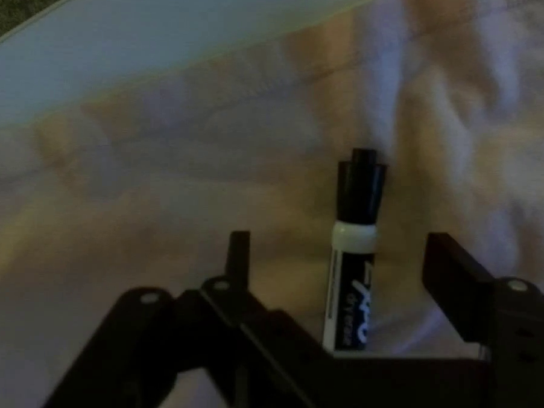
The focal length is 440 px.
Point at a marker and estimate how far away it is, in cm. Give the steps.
Position in the image: (359, 173)
Opposite edges: (331, 248), (375, 252)
Apparent span = sqrt((375 - 331)^2 + (252 - 248)^2) = 44 px
Real span: about 1.7 cm
Distance = focal length * real span / apparent span = 440 * 1.7 / 44 = 17.0 cm
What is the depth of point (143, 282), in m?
0.198
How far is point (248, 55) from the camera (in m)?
0.177
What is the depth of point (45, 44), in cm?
18.9
